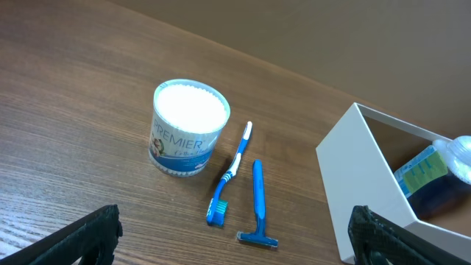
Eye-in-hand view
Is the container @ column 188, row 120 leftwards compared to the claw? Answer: yes
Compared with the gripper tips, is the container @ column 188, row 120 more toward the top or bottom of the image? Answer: top
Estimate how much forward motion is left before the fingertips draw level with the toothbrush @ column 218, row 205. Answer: 124 mm
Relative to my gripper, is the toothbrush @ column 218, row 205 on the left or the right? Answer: left
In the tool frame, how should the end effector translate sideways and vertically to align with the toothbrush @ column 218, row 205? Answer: left 19 mm; down 108 mm
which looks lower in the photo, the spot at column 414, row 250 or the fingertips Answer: the spot at column 414, row 250
